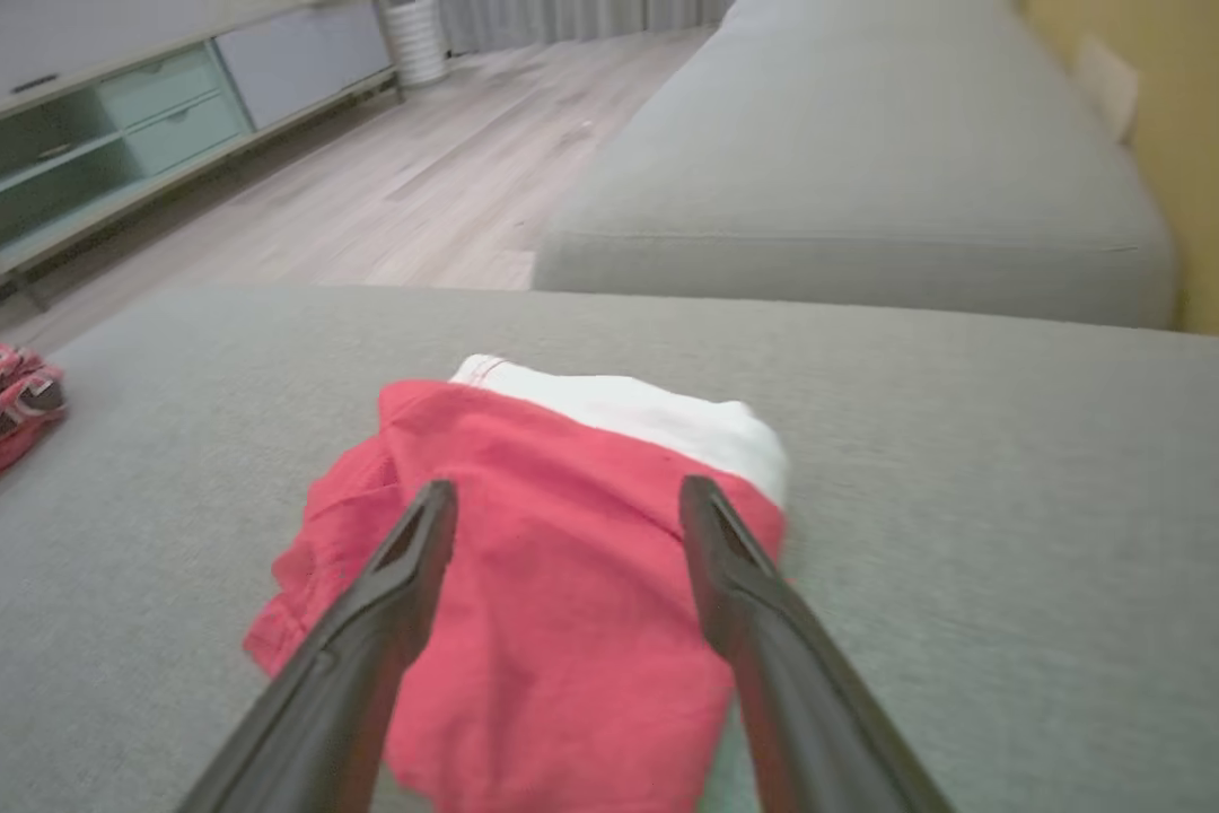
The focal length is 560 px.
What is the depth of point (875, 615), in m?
0.182
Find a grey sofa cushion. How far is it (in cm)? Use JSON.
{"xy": [868, 159], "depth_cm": 50.1}
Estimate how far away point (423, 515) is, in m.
0.096
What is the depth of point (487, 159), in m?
1.882
